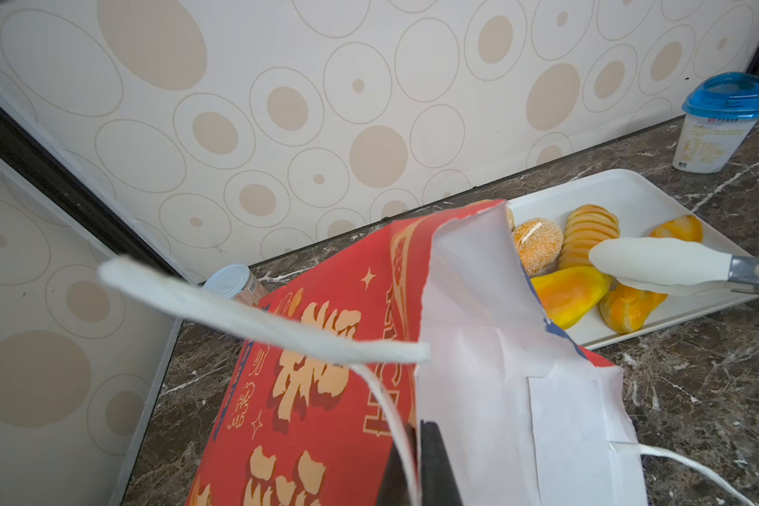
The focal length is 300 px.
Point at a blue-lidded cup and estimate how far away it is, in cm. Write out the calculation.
Position in the image: (735, 98)
Edge pixels: (689, 95), (741, 142)
Size in pixels = sqrt((741 - 689)**2 + (142 - 95)**2) = 70 px
Real size ~ 9.7 cm
Depth = focal length * real size / size in pixels = 300 * 9.7 / 70 = 41.6 cm
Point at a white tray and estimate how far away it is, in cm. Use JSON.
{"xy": [618, 189], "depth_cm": 49.6}
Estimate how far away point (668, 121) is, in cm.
62.0
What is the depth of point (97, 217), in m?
0.449
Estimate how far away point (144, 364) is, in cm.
48.1
